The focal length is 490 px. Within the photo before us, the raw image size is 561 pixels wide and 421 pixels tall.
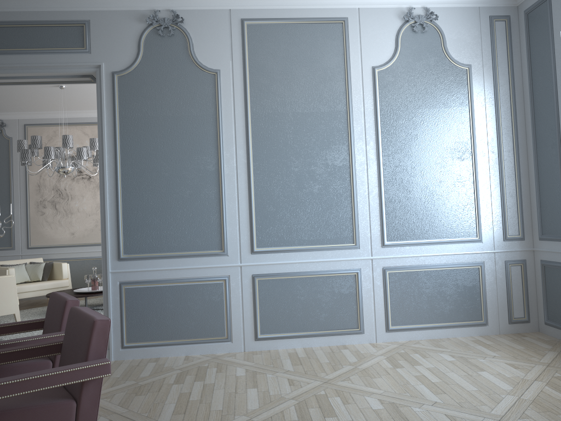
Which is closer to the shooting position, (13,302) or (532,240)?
(532,240)

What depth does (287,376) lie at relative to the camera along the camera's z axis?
3.07 metres

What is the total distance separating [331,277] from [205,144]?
55.9 inches

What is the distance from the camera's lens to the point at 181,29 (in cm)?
377

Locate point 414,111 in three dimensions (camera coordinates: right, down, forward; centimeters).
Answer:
(107, -72, 390)

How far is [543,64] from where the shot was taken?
370cm

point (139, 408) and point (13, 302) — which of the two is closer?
point (139, 408)

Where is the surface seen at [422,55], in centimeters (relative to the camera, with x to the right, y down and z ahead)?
(115, -119, 392)

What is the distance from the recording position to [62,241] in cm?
716

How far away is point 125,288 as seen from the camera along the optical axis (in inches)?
144

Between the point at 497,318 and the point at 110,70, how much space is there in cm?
360

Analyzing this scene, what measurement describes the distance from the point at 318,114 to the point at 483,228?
1609 millimetres

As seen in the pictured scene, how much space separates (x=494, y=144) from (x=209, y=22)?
2.48m

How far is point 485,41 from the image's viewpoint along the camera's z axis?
3.97 meters

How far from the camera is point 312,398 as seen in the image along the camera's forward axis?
268 centimetres

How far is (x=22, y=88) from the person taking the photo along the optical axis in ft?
19.5

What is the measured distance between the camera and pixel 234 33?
3805 millimetres

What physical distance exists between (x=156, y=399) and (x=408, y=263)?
2.13 m

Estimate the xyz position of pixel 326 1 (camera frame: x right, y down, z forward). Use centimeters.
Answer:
(36, -159, 386)

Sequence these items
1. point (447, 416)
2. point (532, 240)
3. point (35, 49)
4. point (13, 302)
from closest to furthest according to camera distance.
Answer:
point (447, 416) → point (35, 49) → point (532, 240) → point (13, 302)

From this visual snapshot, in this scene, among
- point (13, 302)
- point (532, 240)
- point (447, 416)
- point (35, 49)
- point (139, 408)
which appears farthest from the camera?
point (13, 302)

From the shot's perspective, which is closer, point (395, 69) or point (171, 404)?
point (171, 404)

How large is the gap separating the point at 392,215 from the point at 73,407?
2.68 metres
